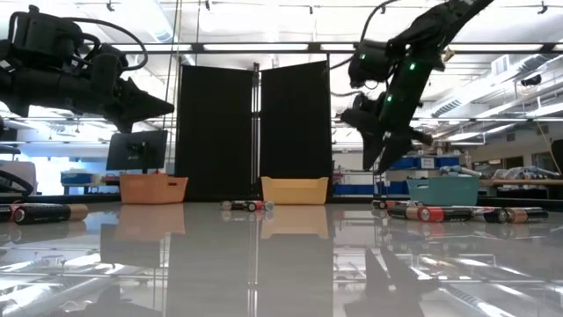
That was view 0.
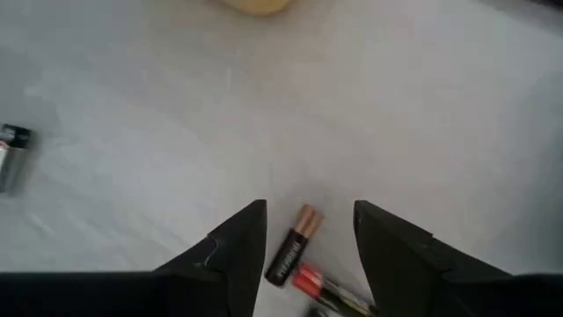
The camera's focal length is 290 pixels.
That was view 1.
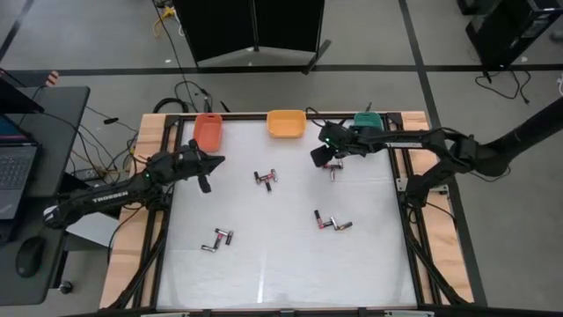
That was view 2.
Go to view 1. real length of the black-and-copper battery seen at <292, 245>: 50 millimeters
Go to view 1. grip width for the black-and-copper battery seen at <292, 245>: 13 millimeters
